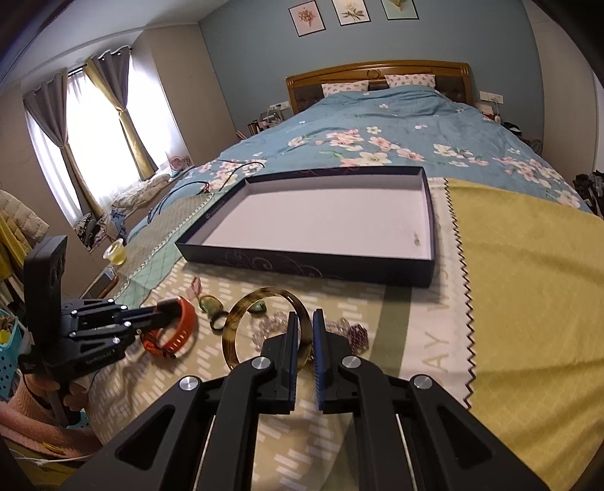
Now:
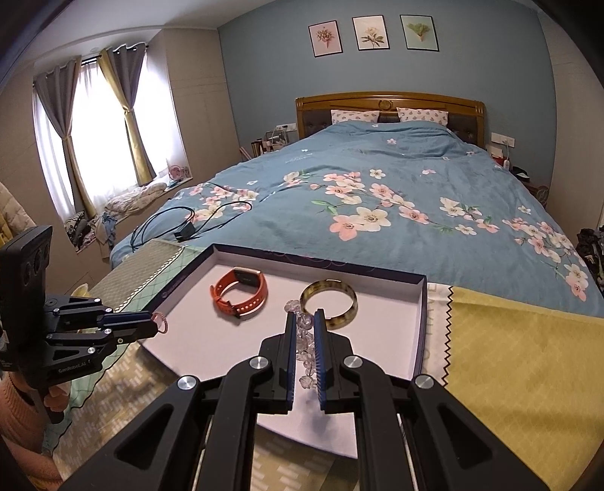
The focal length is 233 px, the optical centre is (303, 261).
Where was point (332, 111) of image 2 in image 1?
[323, 86]
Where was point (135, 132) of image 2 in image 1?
[132, 130]
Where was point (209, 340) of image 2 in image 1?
[255, 235]
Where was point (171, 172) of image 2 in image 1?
[172, 163]
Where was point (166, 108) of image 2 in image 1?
[159, 104]
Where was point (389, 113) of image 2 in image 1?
[377, 82]
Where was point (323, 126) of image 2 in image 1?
[315, 100]
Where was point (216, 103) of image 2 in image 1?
[207, 92]
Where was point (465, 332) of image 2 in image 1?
[463, 203]
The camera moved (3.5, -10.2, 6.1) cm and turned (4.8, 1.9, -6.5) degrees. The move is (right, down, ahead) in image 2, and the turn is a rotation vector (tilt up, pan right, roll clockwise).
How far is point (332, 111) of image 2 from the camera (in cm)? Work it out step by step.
Same point in image 1: (323, 86)
Lens distortion: too large to triangulate
Estimated depth ≈ 179.9 cm
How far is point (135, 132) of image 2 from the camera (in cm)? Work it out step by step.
Same point in image 1: (132, 130)
Lens distortion: too large to triangulate
Estimated depth ≈ 167.8 cm
